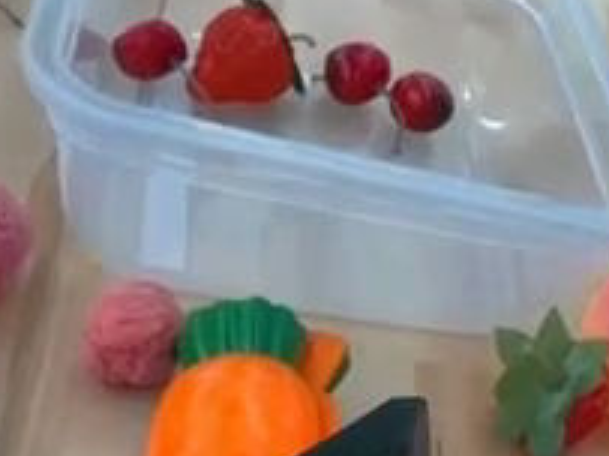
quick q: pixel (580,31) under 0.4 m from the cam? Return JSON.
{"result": true}
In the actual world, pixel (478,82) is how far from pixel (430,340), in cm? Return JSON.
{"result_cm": 15.0}
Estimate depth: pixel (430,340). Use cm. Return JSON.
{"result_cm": 29.3}
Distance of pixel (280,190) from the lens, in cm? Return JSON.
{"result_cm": 24.4}
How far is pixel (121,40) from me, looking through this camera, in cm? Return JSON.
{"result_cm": 34.2}
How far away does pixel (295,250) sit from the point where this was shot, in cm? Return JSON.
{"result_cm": 26.3}
